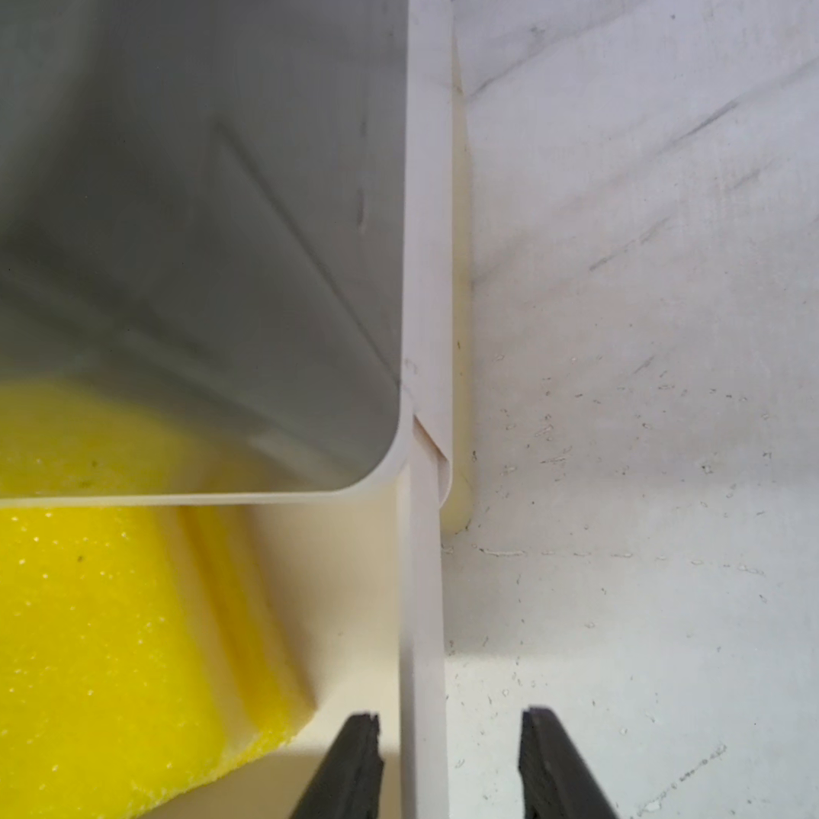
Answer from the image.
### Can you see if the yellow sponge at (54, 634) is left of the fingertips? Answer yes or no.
Yes

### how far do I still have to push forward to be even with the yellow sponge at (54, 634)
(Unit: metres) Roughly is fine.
Approximately 0.03 metres

